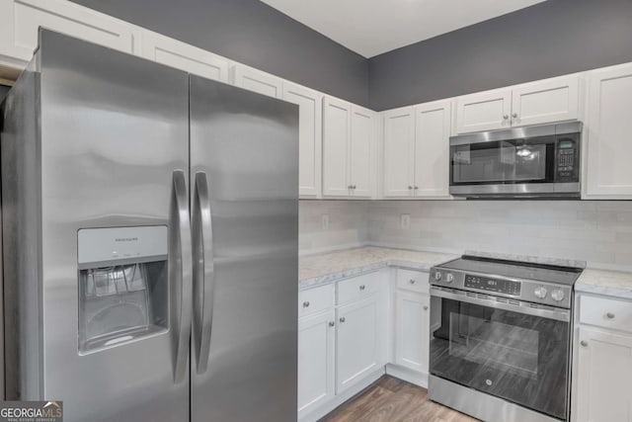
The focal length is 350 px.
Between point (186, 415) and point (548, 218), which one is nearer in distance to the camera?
point (186, 415)

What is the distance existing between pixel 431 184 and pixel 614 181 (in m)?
1.10

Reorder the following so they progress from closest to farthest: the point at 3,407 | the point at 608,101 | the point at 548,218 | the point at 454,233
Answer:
1. the point at 3,407
2. the point at 608,101
3. the point at 548,218
4. the point at 454,233

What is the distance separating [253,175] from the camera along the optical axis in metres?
1.42

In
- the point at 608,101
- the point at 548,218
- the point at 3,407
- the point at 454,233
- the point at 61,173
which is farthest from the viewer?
the point at 454,233

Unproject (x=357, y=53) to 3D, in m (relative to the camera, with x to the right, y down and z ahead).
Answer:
(0.39, -1.47, 3.32)

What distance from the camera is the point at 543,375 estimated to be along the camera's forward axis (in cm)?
204

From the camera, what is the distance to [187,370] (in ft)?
4.06

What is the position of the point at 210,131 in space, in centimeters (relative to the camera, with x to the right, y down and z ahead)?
(-38, -28, 127)

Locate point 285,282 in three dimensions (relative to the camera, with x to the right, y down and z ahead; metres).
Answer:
(-0.13, 0.32, 1.57)

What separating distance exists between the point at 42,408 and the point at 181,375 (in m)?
0.38

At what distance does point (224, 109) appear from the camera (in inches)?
51.8

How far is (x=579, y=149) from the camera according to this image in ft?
6.91

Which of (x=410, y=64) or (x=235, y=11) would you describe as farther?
(x=410, y=64)

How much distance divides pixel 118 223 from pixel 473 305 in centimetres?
210

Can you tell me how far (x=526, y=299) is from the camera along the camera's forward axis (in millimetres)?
2072

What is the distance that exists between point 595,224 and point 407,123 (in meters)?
1.49

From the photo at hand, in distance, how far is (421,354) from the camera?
2.58 meters

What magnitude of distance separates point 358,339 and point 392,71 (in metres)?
2.37

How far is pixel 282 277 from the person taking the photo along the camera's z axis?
61.4 inches

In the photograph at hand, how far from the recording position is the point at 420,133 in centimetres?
284

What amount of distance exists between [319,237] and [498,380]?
1.62 meters

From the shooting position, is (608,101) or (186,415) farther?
(608,101)
